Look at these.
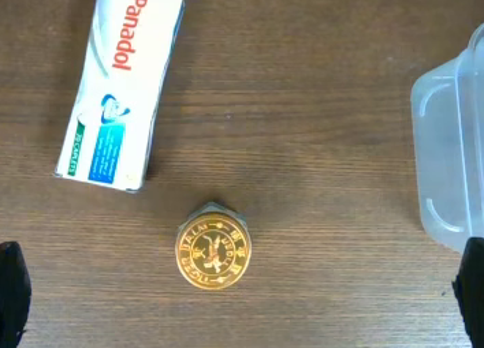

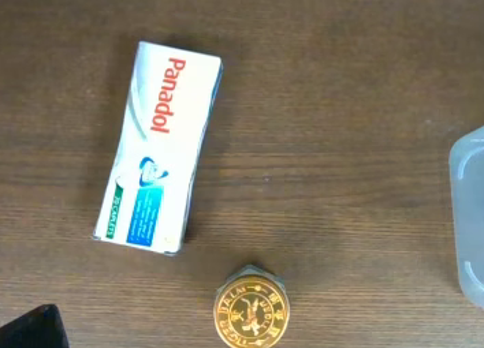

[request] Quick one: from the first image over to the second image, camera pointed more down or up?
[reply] Up
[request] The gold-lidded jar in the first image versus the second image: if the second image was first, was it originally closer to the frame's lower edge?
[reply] Yes
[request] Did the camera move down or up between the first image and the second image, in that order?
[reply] Up
